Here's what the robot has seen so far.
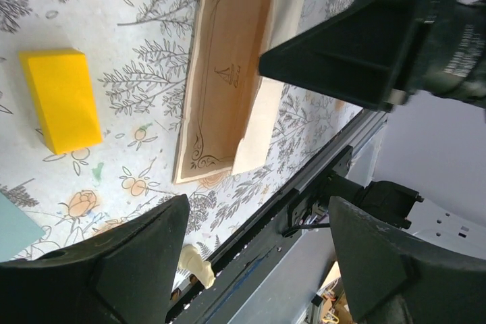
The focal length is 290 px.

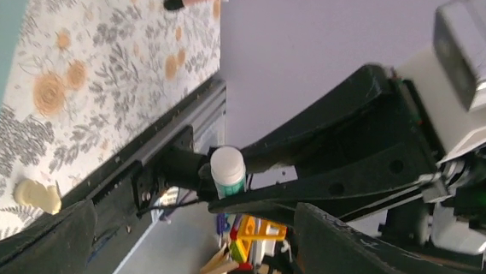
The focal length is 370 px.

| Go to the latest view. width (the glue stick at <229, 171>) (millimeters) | 19 |
